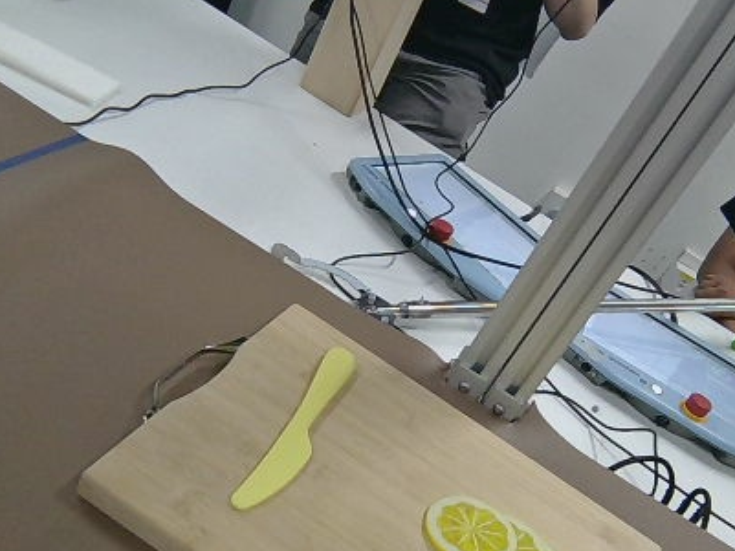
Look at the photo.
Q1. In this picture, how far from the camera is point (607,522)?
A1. 58.8 cm.

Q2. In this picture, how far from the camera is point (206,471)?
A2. 47.9 cm.

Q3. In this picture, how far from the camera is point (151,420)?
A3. 49.3 cm.

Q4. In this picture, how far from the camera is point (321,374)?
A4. 58.0 cm.

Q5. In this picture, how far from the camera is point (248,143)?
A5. 109.0 cm.

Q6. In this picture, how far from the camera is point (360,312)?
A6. 69.2 cm.

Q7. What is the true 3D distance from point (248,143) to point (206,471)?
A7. 67.3 cm.

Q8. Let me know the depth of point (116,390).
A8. 52.5 cm.

